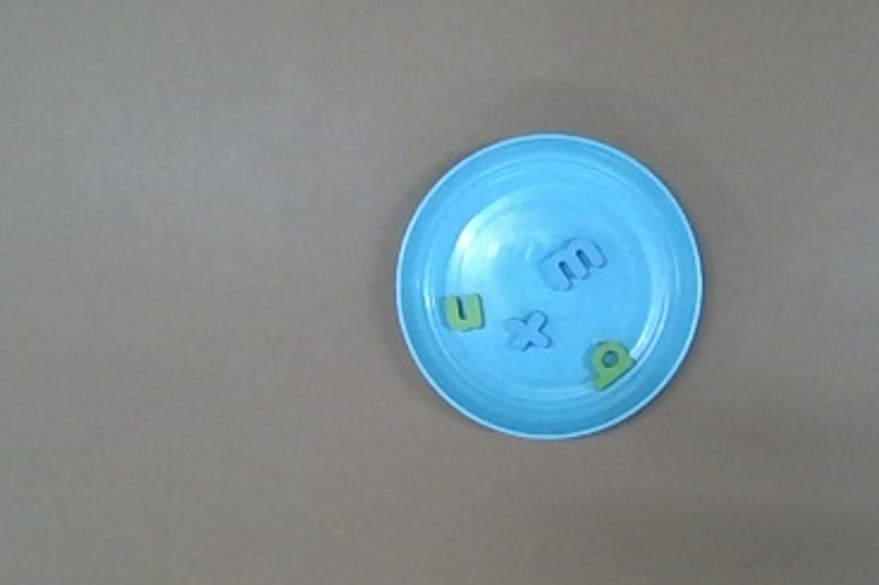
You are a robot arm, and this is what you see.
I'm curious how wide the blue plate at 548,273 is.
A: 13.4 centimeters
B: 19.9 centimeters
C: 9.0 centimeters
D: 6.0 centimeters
B: 19.9 centimeters
